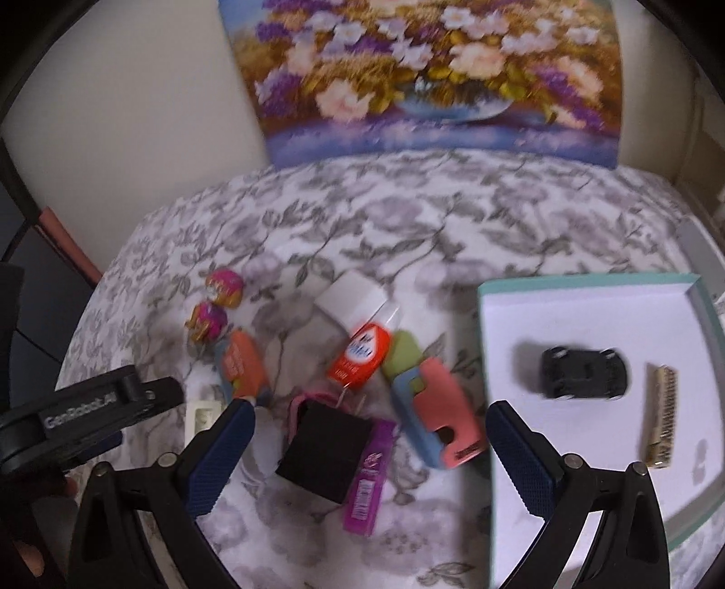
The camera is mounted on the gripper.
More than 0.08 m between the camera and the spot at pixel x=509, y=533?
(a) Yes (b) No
a
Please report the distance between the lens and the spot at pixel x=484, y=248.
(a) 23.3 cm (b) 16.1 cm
a
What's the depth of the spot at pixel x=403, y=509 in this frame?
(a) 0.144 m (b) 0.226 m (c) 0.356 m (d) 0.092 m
a
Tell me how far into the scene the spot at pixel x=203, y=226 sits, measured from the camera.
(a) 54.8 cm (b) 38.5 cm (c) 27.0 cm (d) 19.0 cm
b
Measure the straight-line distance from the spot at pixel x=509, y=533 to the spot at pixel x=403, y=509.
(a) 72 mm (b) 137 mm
a
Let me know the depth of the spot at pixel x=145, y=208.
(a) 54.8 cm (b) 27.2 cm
a
